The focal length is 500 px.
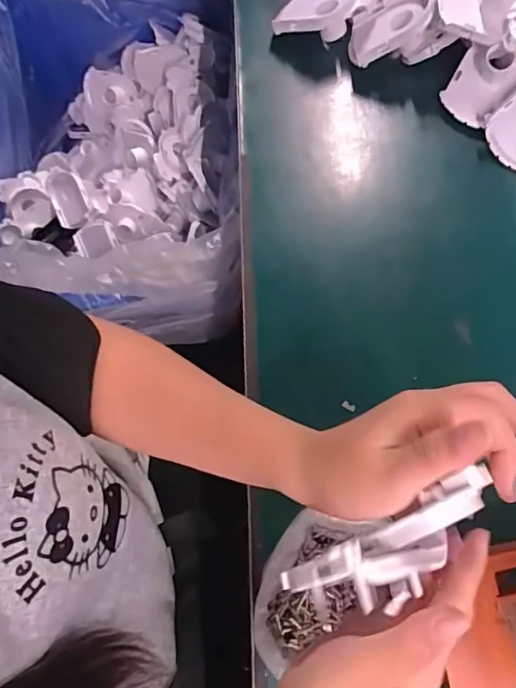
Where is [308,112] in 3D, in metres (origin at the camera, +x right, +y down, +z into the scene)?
(0.051, -0.225, 0.488)

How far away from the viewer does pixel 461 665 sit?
283mm

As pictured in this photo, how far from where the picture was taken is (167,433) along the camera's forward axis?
1.081 feet

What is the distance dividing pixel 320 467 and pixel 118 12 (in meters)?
0.780

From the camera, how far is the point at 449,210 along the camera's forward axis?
442mm

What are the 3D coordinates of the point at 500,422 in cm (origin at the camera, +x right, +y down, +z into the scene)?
(11.4, 3.7, 22.3)

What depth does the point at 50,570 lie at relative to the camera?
26.7 cm

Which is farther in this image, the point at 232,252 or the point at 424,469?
the point at 232,252

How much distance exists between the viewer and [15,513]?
25.5 centimetres

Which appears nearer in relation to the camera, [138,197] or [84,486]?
[84,486]

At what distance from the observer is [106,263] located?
593 mm

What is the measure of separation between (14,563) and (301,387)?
23.8cm

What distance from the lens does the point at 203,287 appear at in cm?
54.8

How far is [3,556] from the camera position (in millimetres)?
251

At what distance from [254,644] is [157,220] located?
0.560m

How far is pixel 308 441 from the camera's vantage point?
27.4cm

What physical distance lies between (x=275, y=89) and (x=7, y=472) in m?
0.421

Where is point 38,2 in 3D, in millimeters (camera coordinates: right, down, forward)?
(-307, -484, 751)

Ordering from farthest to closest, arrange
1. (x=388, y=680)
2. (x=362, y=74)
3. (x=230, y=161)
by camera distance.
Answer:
(x=230, y=161) → (x=362, y=74) → (x=388, y=680)

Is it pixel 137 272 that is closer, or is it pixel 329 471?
pixel 329 471

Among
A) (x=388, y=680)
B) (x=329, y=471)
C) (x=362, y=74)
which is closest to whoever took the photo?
(x=388, y=680)

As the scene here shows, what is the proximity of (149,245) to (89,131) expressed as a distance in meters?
0.424

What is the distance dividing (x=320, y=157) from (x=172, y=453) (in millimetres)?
307
